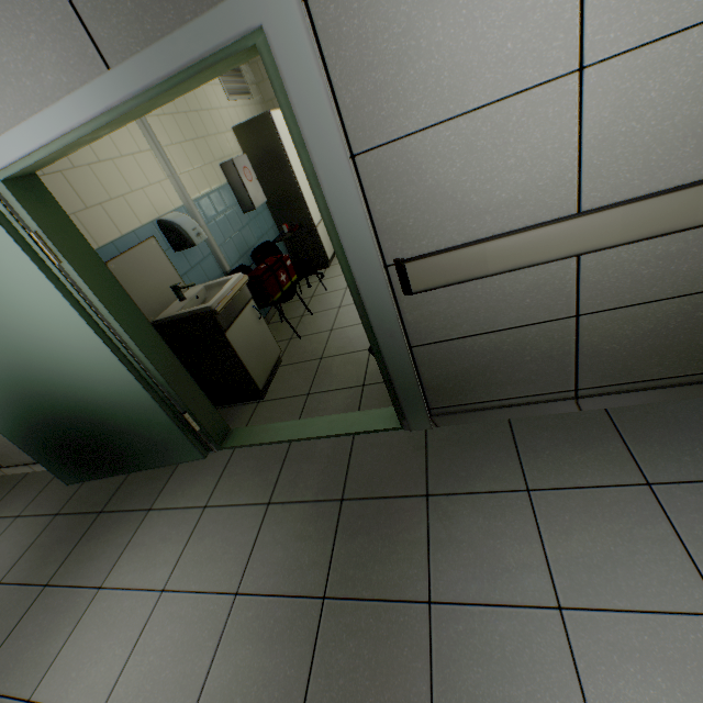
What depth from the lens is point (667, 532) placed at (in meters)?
1.43

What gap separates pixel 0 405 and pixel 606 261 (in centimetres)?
385

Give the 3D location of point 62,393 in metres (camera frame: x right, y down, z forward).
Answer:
(-1.99, 0.29, 2.42)

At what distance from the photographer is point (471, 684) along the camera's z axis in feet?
4.16

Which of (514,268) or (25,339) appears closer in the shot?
(514,268)

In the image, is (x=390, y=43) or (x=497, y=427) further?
(x=497, y=427)

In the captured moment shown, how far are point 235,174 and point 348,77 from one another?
11.1 ft

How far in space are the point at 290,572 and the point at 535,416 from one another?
1.61 metres

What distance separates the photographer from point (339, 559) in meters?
1.79

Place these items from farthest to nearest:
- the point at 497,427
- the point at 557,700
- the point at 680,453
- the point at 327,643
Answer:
the point at 497,427 → the point at 680,453 → the point at 327,643 → the point at 557,700

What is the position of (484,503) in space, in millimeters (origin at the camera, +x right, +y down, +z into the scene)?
(671, 765, 1769)

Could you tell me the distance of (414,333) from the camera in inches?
74.2

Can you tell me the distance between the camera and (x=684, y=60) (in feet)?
3.68

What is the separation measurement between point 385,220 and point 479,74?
59 cm

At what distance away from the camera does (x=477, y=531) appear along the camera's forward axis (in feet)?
5.50

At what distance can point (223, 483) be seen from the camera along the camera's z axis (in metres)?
2.49

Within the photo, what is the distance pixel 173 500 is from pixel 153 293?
162 cm

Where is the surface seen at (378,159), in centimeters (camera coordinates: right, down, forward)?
(11, -77, 142)

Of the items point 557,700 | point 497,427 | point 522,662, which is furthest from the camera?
point 497,427

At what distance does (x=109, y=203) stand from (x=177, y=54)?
1.84m

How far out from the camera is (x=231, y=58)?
1.31 m

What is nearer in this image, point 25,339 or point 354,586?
point 354,586

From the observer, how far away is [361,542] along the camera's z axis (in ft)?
5.98
